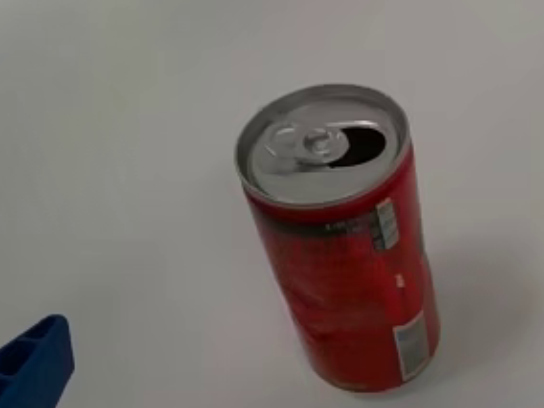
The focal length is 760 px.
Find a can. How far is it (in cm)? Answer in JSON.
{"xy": [334, 198], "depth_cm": 20.6}
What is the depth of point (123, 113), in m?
0.427
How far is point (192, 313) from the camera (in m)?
0.310
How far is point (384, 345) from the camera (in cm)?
25.1
